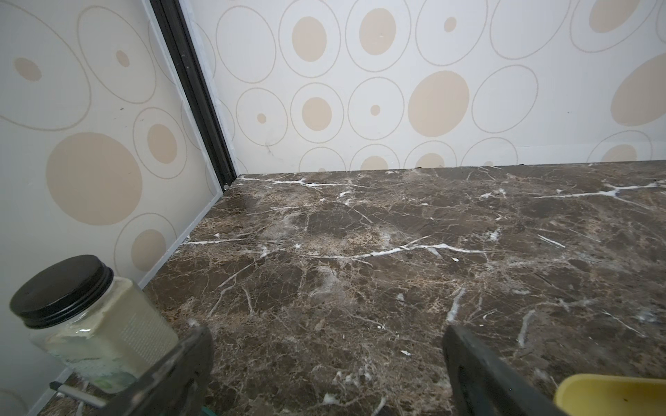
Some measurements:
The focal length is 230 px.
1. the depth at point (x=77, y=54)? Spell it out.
Two hundred sixty-three millimetres
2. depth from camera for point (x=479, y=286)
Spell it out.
Two hundred thirty-five millimetres
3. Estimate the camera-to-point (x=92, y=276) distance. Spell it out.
One hundred forty-six millimetres
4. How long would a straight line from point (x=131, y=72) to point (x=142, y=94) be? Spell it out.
Twenty-seven millimetres
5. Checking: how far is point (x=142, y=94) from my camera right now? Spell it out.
Three hundred forty-one millimetres
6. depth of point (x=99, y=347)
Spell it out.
One hundred forty-nine millimetres
